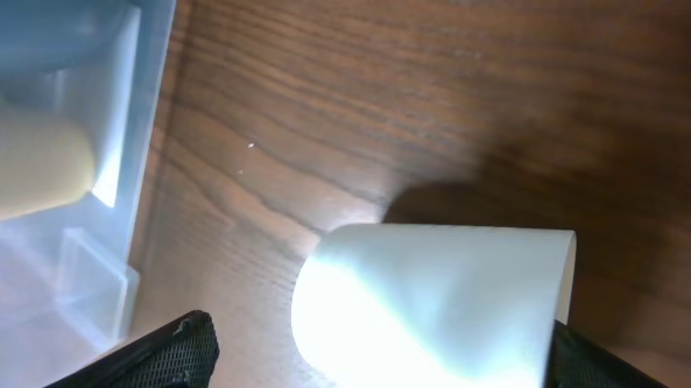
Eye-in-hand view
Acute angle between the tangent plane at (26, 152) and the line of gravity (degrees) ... 9 deg
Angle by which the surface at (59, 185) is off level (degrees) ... 86 deg
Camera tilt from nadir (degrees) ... 30 deg
